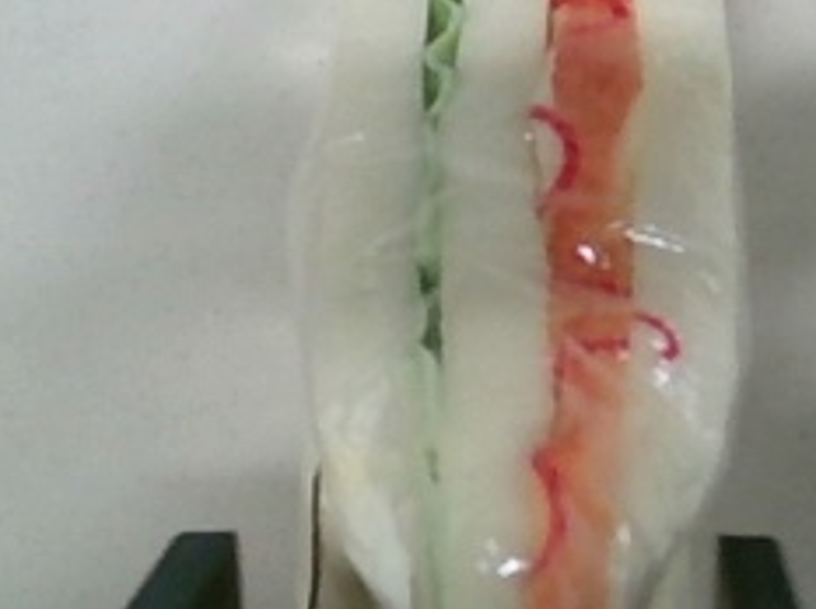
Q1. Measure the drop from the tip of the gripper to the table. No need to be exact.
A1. The tips are 6 cm up.

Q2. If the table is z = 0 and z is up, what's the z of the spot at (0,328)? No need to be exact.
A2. Its height is 0 cm.

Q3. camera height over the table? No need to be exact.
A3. It's 21 cm up.

